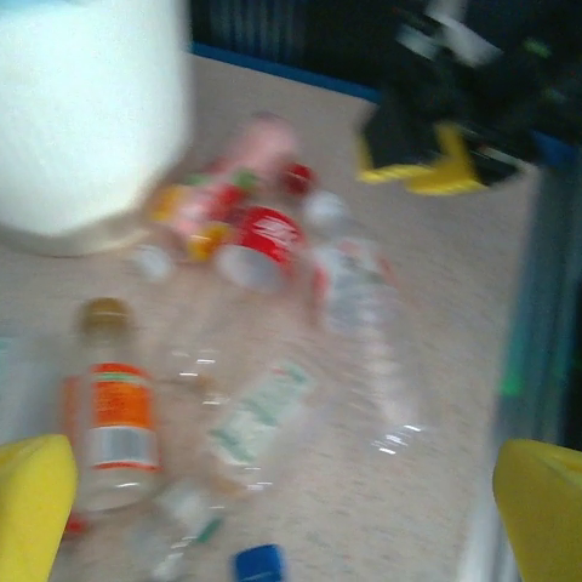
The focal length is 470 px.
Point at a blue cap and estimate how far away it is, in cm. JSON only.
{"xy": [257, 561], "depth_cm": 27.2}
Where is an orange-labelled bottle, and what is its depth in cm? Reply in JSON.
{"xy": [112, 418], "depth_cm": 29.4}
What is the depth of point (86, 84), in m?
0.306
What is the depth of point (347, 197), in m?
0.490
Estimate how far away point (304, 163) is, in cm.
51.8
